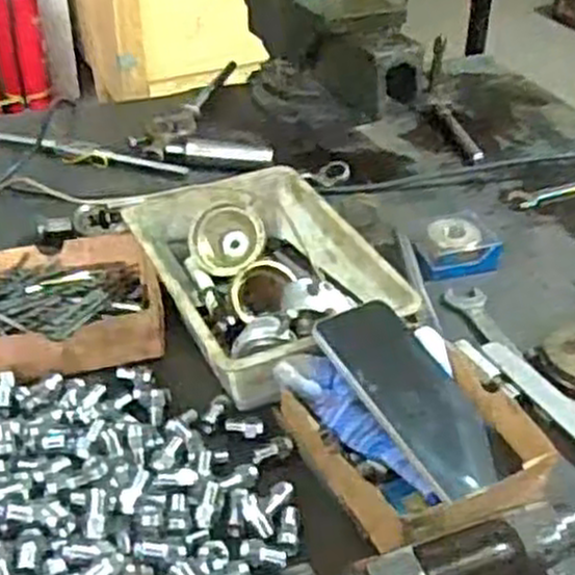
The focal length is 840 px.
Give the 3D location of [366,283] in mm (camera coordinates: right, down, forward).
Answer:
(67, -4, 710)

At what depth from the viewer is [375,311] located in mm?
614

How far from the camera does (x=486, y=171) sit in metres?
0.957

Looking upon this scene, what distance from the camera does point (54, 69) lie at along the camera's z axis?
241.8 centimetres

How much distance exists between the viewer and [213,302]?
2.403 feet

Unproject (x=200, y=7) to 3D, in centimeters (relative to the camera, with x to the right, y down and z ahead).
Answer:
(-23.2, -74.2, 220.5)

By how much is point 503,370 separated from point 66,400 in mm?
345

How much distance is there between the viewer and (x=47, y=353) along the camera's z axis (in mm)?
675

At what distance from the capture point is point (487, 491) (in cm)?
52.2

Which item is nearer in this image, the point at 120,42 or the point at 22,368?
the point at 22,368

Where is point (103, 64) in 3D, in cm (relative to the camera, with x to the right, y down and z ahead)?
(-52.7, -63.8, 237.7)

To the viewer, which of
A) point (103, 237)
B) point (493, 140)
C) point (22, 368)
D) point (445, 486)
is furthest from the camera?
point (493, 140)

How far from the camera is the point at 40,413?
0.616 meters

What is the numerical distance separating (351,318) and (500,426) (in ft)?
0.422

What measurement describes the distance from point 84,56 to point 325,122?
64.28 inches

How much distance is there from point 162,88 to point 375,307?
178.9 cm

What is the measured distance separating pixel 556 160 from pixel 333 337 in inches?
19.98

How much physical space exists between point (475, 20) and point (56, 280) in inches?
43.74

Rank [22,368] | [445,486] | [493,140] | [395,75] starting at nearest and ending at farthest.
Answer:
[445,486]
[22,368]
[395,75]
[493,140]

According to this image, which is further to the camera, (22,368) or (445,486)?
(22,368)

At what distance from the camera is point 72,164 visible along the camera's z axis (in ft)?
3.130

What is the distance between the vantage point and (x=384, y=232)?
2.735 ft

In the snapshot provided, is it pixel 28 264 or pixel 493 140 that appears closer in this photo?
pixel 28 264
